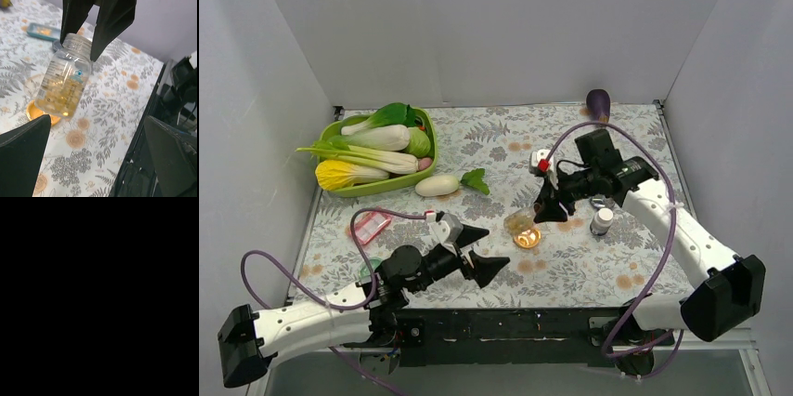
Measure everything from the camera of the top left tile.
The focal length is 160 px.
**Compared with the bottle located at 64,82, is the point at 76,170 farther from the camera?**
yes

**In terms of depth, which comes first from the camera: the point at 31,134 or the point at 25,88?**
The point at 31,134 is nearer the lens.

**Depth estimate for the point at 40,66, please.**
I'd say 17.6 inches.

**Along the viewing direction, how far away is the point at 150,60?**
25.0 inches.

**Tell me if the point at 138,141 is nearer to the camera than 6 inches.**
no

